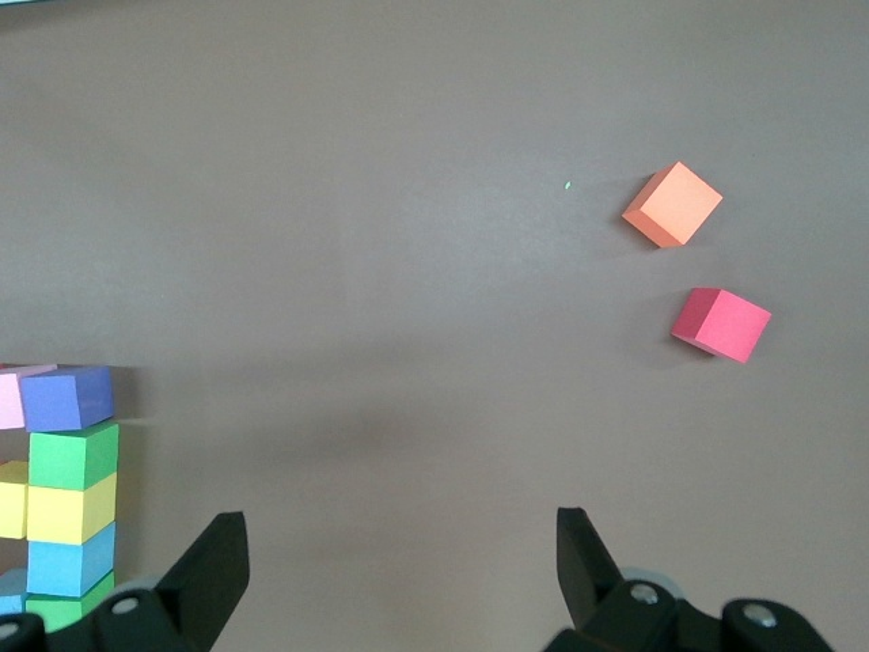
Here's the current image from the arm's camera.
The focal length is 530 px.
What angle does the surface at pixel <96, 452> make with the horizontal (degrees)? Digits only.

86

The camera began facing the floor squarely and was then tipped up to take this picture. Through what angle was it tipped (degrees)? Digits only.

6

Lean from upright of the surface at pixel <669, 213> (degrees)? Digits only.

88

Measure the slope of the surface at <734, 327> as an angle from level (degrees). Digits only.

1

